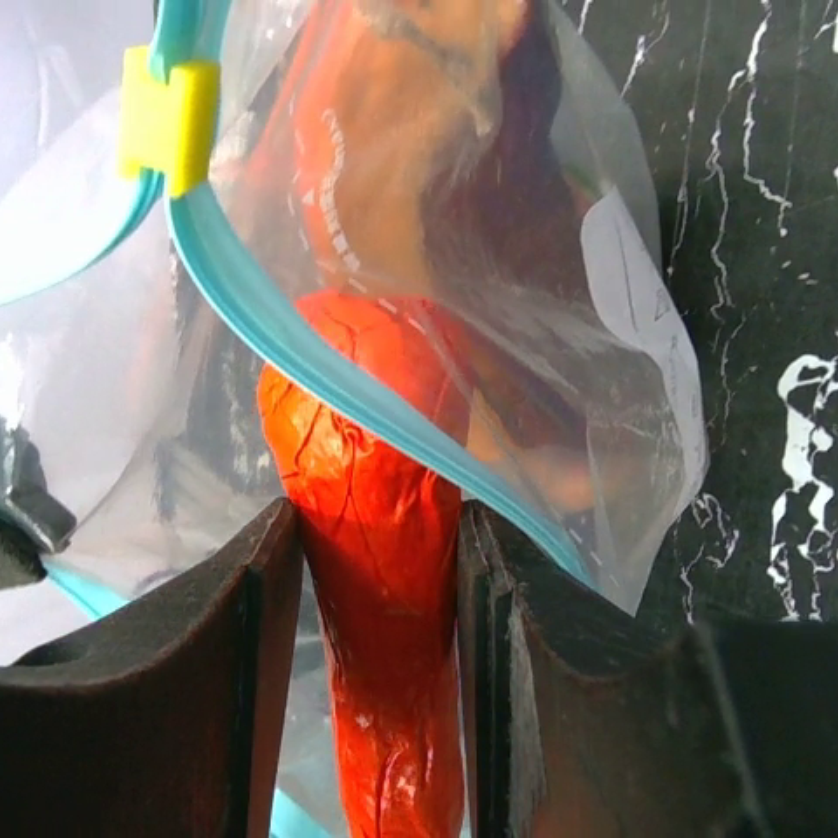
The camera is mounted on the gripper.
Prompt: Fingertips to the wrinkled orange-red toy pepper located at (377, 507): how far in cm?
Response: 2.5 centimetres, roughly.

